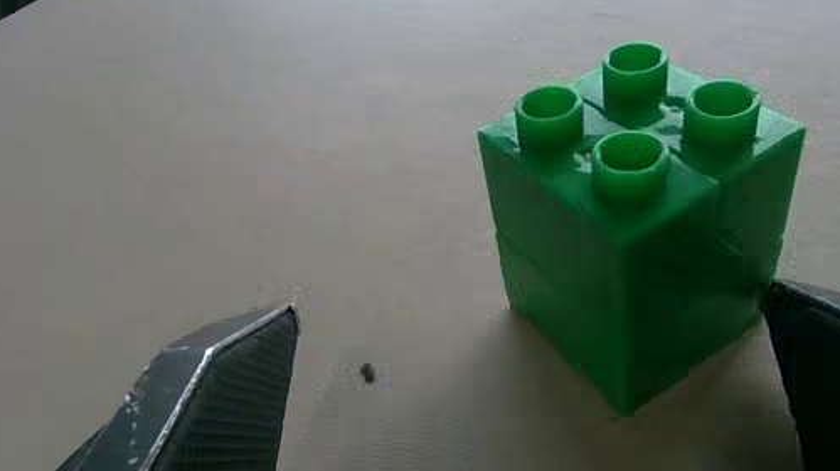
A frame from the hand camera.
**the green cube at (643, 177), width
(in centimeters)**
5.3 centimeters

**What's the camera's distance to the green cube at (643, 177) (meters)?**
0.084 meters

